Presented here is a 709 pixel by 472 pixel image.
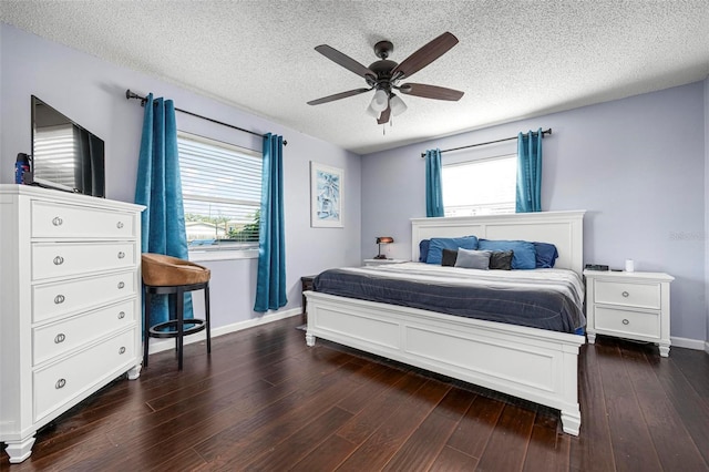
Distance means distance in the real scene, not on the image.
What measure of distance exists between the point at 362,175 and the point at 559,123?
9.93ft

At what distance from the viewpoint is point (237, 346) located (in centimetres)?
302

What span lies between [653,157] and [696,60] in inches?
35.7

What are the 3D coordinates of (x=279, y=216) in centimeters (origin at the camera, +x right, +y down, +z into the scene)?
(-96, -25, 385)

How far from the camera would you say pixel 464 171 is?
174 inches

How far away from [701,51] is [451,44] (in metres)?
2.36

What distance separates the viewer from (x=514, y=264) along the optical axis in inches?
134

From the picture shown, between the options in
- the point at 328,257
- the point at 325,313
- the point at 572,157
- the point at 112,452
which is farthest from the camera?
the point at 328,257

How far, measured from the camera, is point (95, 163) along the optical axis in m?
2.30

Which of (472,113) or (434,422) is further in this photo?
(472,113)

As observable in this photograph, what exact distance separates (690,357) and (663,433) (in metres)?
1.71

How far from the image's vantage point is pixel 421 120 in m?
3.90

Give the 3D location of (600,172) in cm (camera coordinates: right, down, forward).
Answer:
(280, -72, 340)

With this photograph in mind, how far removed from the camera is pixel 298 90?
10.2 ft

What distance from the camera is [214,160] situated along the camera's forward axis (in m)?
3.43

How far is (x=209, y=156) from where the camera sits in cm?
339

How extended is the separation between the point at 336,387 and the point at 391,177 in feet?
12.2

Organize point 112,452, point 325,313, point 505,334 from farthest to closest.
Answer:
point 325,313 > point 505,334 > point 112,452

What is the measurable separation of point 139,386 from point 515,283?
2.90 meters

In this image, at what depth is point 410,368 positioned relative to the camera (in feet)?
8.20

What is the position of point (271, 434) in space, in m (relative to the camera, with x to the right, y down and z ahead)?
(-0.46, 1.10, 1.65)

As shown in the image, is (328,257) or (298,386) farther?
(328,257)

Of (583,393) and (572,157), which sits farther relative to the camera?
(572,157)
